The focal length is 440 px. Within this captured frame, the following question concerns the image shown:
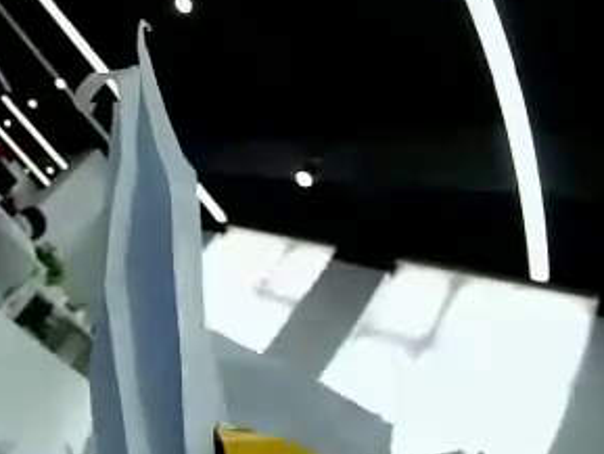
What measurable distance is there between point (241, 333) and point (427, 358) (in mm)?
1710

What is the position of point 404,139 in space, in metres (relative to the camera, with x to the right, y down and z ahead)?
(0.734, -0.599, 2.995)

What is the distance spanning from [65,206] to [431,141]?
470.3 cm

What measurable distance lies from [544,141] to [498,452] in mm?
1804

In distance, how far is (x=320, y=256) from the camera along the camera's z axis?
4.156 m

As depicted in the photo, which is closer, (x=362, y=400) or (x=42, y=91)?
(x=362, y=400)

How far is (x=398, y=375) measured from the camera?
2.881 meters

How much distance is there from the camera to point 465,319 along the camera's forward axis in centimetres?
297.7

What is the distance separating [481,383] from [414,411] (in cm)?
46.8

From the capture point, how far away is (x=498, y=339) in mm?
2725

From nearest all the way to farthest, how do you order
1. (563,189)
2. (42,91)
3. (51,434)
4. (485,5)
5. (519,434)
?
(51,434), (485,5), (519,434), (563,189), (42,91)

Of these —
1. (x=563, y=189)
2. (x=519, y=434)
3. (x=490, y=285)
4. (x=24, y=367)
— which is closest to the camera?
(x=24, y=367)

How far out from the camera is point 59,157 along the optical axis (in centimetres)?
557.5

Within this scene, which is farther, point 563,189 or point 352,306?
point 352,306

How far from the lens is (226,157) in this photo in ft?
14.069

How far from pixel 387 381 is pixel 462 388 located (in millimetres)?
542

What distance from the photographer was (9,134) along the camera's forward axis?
16.628 ft

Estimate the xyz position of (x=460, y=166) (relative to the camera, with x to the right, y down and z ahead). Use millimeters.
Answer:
(1109, -401, 2881)

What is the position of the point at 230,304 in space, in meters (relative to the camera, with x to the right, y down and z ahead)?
(-0.674, 0.750, 4.186)

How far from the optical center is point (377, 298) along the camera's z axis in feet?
11.433

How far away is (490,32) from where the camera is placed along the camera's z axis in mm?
1598

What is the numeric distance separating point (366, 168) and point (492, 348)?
163.7cm

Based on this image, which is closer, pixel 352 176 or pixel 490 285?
pixel 490 285
